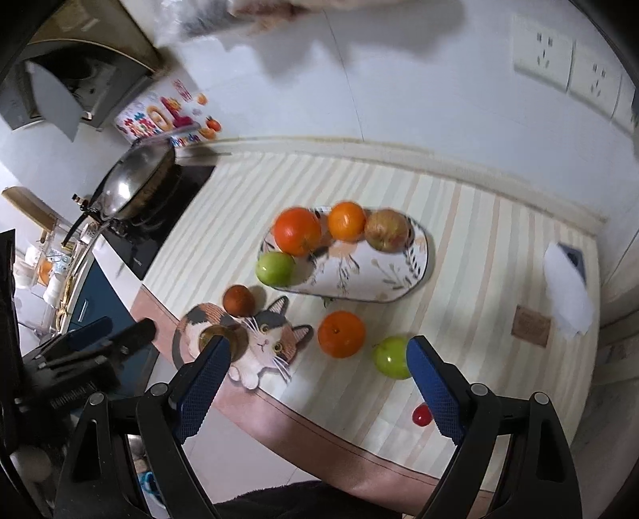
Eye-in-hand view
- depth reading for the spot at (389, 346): 28 centimeters
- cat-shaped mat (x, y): (260, 339)
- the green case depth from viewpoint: not in frame
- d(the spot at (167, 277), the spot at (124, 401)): 53 centimeters
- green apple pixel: (274, 268)
